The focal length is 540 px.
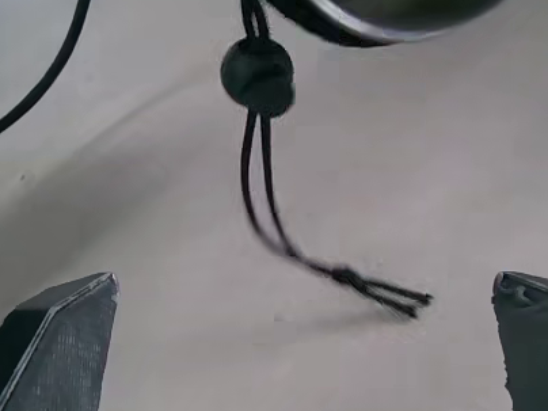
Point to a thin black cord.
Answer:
(273, 200)

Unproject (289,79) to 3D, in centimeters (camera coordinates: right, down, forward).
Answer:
(0.4, -3.0, 12.9)

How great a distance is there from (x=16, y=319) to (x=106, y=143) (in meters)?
0.21

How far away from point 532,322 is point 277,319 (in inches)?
3.74

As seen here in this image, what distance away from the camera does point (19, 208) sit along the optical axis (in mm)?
263

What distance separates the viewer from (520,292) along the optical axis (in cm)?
9.3

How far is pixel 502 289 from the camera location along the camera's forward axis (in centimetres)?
9.9

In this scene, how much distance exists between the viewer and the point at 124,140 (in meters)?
0.27

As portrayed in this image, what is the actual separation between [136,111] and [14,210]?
0.08 metres

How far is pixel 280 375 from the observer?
16.0 centimetres

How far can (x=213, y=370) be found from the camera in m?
0.17

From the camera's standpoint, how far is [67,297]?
79 mm

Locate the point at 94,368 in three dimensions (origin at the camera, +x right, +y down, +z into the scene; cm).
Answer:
(-3.0, 2.7, 8.6)

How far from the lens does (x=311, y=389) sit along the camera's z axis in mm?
153
